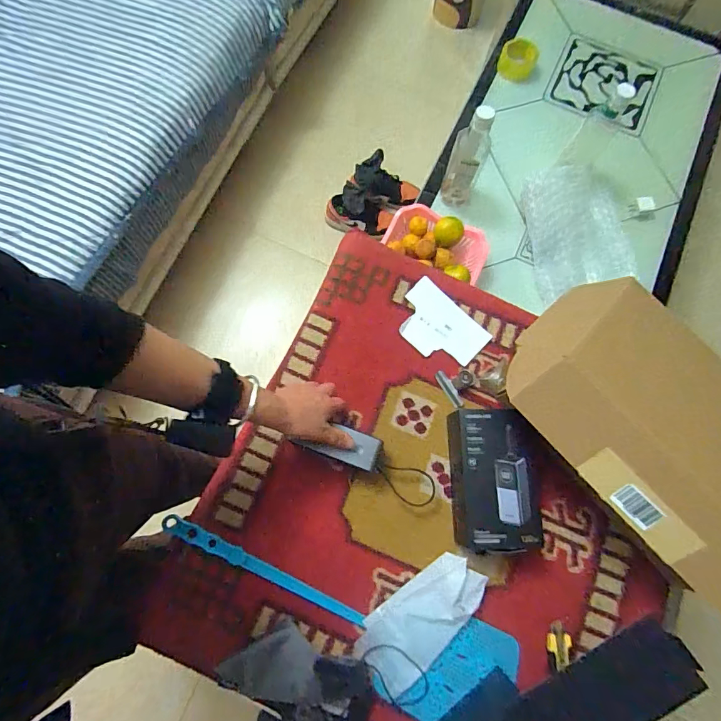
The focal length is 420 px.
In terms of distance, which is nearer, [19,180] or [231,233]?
[19,180]

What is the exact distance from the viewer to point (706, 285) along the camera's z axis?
1577 mm

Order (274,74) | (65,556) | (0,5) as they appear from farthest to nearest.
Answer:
(274,74), (0,5), (65,556)

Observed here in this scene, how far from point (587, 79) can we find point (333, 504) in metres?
1.37

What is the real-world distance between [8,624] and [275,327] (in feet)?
3.91

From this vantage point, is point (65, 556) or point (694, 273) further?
point (694, 273)

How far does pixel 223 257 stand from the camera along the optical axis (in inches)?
59.92

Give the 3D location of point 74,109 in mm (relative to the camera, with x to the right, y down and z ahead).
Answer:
(-868, -761, 1279)

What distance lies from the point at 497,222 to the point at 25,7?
144.3cm

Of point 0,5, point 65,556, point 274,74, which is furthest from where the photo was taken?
point 274,74

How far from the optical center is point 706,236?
1.54m

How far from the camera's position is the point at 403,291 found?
709mm

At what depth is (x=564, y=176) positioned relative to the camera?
1013mm

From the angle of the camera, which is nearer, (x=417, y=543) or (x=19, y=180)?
(x=417, y=543)

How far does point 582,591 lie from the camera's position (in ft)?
1.96

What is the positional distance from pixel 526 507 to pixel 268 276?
49.09 inches

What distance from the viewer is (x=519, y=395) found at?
1.693ft

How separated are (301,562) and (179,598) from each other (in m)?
0.17

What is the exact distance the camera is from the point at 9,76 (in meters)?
1.19

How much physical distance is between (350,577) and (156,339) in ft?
1.38

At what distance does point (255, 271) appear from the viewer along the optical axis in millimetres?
1540

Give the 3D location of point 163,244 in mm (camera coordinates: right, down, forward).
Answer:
(-704, -415, 1506)

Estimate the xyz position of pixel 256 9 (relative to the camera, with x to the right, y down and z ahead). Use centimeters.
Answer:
(-32.3, -109.7, 131.5)
